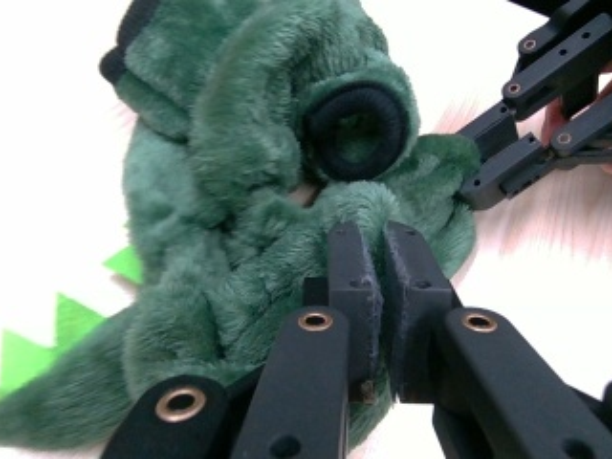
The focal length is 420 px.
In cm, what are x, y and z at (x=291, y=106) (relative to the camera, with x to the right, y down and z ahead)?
(-0.5, -4.5, 15.2)

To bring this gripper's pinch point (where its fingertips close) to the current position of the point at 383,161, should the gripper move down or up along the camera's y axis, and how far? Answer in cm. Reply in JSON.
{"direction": "up", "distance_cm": 3.3}

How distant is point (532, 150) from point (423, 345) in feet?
0.392

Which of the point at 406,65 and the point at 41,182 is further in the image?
the point at 406,65

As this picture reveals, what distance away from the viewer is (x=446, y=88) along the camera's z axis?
0.849 feet

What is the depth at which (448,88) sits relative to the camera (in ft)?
0.851

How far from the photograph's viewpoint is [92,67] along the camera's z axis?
232mm

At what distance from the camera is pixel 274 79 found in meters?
0.144

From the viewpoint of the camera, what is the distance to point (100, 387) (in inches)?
4.49

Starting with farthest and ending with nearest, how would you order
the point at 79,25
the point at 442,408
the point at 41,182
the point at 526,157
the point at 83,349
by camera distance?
the point at 79,25 → the point at 41,182 → the point at 526,157 → the point at 83,349 → the point at 442,408

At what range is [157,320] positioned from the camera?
0.336ft

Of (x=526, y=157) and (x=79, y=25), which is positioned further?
(x=79, y=25)

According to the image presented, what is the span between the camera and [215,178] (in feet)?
0.474

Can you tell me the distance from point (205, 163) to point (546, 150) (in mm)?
133

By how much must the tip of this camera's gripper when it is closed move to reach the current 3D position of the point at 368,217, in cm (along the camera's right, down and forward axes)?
(0.1, -1.1, 1.2)

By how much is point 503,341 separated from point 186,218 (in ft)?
0.368

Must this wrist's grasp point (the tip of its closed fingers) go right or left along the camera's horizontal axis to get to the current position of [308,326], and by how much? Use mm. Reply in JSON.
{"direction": "left", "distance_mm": 17}

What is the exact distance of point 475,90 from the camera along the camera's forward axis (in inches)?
10.27

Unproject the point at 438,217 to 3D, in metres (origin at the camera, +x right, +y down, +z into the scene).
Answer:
(0.055, -0.005, 0.169)

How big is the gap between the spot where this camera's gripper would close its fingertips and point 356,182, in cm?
4.3

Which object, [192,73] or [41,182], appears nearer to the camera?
[192,73]

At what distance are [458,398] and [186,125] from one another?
0.139m

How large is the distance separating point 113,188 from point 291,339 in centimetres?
15.4

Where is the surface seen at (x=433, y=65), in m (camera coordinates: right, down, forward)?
(0.085, -0.109, 0.270)

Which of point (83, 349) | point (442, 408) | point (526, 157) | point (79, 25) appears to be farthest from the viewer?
point (79, 25)

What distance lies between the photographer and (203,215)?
5.78 inches
